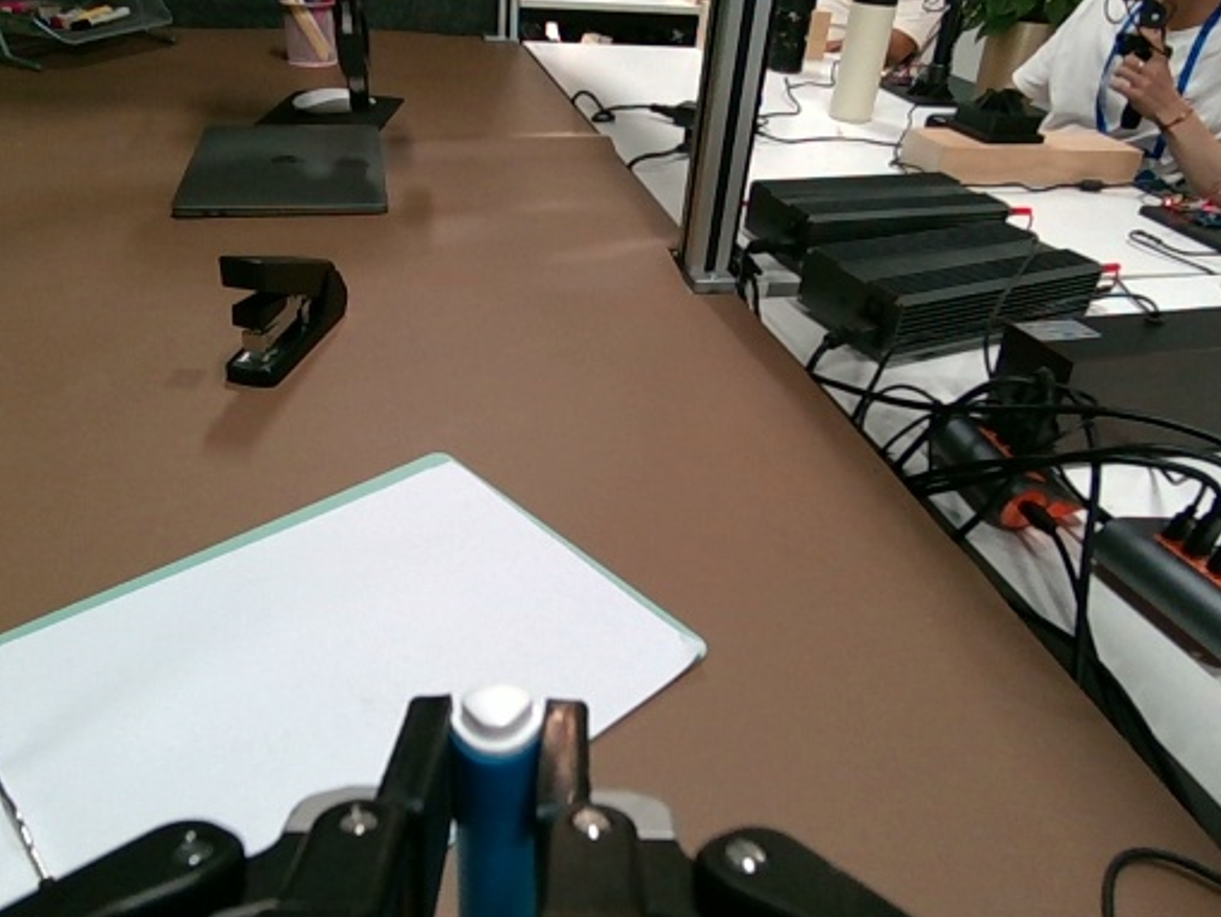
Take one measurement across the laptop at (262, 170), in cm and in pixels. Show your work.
True size ≈ 21.3 cm
Endpoints: (184, 172), (383, 167)
Size in pixels = √((383 - 184)² + (172 - 167)²) = 199 px
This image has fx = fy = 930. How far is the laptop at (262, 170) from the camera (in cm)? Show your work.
Depth = focal length · true size / size in pixels = 930 · 21.3 / 199 = 99.5 cm
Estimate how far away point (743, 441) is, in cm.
62.3
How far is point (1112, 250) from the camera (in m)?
1.014
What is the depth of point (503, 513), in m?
0.537
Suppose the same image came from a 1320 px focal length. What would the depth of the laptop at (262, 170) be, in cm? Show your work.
Depth = focal length · true size / size in pixels = 1320 · 21.3 / 199 = 141.3 cm
